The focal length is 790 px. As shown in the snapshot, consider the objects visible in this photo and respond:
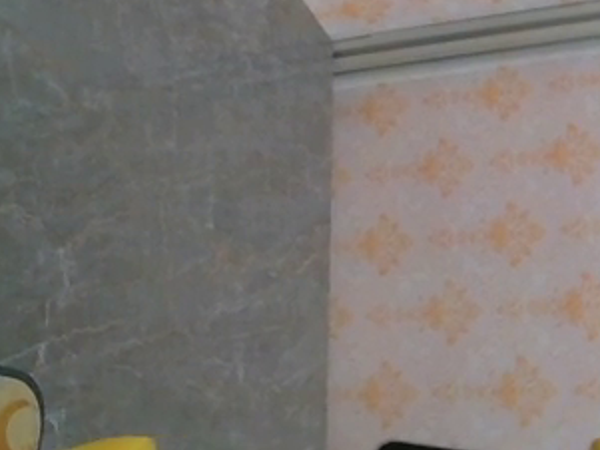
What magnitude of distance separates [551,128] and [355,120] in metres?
0.197

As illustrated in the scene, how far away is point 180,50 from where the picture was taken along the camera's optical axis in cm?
48.3

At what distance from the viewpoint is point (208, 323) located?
49.1cm

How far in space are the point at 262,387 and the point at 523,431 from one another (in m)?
0.251

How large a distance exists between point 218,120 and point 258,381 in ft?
0.591

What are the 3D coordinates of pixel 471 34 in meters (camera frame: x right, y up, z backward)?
(0.169, 0.187, -0.752)

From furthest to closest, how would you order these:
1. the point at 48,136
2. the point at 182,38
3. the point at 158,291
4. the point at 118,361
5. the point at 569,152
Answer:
the point at 569,152 > the point at 182,38 > the point at 158,291 > the point at 118,361 > the point at 48,136

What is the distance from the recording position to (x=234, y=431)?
512 mm

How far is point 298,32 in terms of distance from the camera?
679 mm

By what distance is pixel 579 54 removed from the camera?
0.725 m

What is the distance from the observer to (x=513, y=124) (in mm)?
736

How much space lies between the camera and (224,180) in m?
0.525

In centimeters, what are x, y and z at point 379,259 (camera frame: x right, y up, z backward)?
(7.8, -3.3, -75.4)

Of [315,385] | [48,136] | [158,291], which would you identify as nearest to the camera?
[48,136]

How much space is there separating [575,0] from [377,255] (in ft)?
1.002

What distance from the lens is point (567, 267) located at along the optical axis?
0.685 meters

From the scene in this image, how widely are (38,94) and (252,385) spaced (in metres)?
0.261

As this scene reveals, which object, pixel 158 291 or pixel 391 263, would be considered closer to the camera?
pixel 158 291

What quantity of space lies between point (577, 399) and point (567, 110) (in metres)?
0.264

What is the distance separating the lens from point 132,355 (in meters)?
0.414

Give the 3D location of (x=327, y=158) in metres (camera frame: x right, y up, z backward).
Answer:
(0.027, 0.062, -0.720)

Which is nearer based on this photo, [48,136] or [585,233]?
[48,136]
